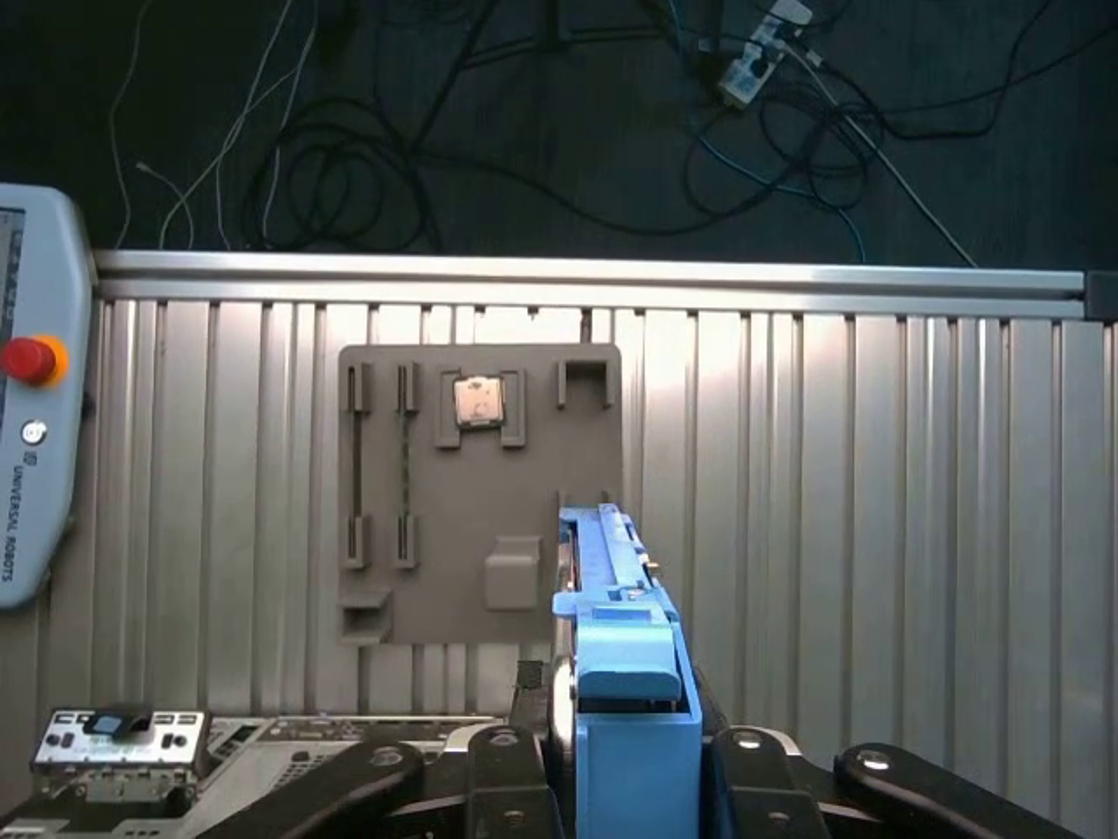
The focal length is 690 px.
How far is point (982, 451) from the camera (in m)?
0.519
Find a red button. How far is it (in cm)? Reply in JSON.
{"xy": [28, 359], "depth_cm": 45.7}
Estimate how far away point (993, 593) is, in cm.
51.5
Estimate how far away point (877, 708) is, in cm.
51.2
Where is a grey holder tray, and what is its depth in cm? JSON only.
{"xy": [467, 441], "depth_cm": 50.5}
